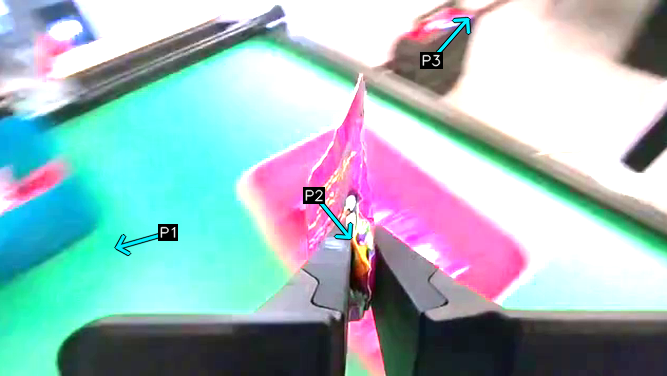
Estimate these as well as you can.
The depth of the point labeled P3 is 154.2 cm.
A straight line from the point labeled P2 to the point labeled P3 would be 174.8 cm long.
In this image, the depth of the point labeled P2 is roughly 9.4 cm.
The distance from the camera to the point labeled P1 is 30.0 cm.
